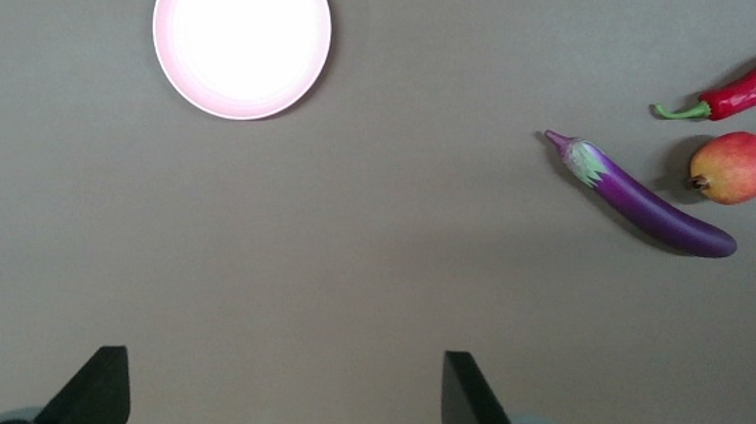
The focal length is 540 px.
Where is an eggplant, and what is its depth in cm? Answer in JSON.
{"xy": [656, 216], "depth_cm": 58.7}
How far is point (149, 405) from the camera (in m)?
0.683
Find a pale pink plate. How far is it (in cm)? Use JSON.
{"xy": [243, 13], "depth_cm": 60.5}
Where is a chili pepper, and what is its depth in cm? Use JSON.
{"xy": [718, 105], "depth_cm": 57.2}
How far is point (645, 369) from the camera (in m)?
0.644
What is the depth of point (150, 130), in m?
0.635
